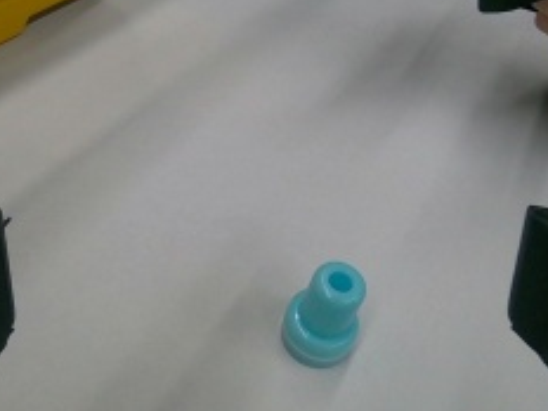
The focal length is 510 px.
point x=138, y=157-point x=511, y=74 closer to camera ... Point x=138, y=157
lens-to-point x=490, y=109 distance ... 319 mm
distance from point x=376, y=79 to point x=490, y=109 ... 68 mm
